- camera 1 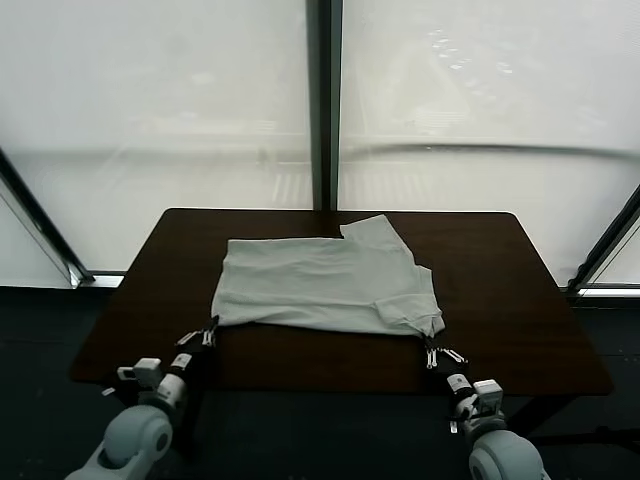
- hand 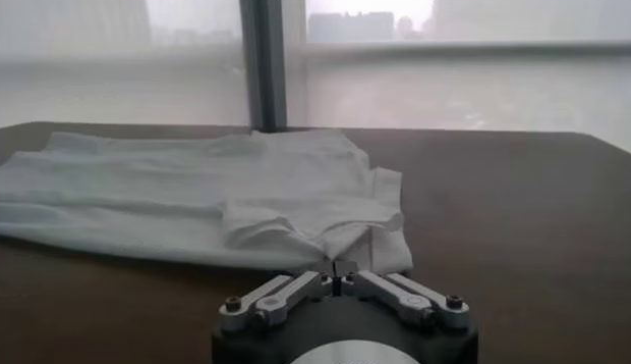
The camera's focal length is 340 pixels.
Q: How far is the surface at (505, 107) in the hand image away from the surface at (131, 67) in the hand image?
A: 97.5cm
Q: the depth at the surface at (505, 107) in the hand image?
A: 80.9cm
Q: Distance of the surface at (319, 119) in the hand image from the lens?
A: 88.9cm
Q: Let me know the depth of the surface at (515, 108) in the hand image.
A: 80.6cm
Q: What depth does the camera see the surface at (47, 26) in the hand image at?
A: 89.0cm
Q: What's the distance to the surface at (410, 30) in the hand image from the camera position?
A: 79.8cm
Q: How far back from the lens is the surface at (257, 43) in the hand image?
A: 87.2cm
